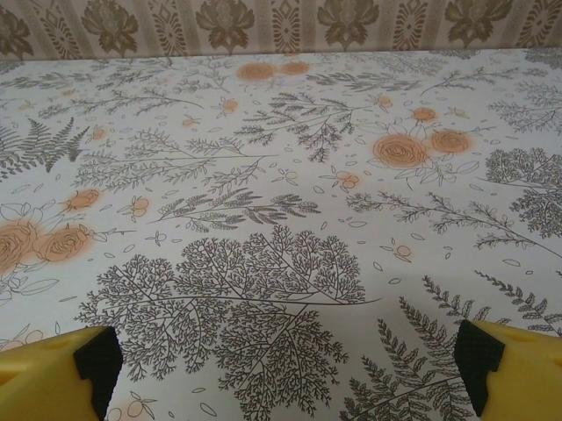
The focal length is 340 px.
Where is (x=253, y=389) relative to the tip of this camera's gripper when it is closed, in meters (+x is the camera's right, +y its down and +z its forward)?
(-0.015, 0.046, 0.062)

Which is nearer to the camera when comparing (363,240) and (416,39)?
(363,240)

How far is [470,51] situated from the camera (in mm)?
361

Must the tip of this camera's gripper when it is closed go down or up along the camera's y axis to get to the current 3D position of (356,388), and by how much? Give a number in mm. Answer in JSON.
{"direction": "down", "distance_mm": 45}

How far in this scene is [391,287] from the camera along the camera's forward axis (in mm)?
185

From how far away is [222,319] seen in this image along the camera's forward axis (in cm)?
17.8

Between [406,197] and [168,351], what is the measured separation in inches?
6.70

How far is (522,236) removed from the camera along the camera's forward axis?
20.2 cm

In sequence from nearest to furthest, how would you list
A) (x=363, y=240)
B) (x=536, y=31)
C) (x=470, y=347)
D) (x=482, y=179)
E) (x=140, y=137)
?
1. (x=470, y=347)
2. (x=363, y=240)
3. (x=482, y=179)
4. (x=140, y=137)
5. (x=536, y=31)

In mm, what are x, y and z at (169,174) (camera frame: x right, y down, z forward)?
(-85, -26, 256)

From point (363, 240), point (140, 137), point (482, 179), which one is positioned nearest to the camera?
point (363, 240)

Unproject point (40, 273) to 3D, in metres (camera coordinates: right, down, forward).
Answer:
(-0.146, 0.038, 0.204)

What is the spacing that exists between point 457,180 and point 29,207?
303mm

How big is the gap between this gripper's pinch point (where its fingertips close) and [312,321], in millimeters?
86

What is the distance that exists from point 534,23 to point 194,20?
1.270 ft

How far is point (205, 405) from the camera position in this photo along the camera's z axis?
0.499 feet

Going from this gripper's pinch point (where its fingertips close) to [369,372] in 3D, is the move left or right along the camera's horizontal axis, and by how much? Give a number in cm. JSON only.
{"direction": "right", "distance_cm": 3.8}

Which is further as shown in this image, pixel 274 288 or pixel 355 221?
pixel 355 221

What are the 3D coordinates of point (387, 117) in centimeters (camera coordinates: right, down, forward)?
(8.8, -7.8, 29.0)

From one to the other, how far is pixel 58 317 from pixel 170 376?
75 mm

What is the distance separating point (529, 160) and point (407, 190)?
0.318ft

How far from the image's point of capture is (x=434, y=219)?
0.703ft

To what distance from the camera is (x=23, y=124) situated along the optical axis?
31.6 cm

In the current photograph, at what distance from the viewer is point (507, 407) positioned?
7.4cm

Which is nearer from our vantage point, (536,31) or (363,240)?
(363,240)

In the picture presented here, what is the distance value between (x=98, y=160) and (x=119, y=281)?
0.12 m

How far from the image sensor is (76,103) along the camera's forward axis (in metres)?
0.34
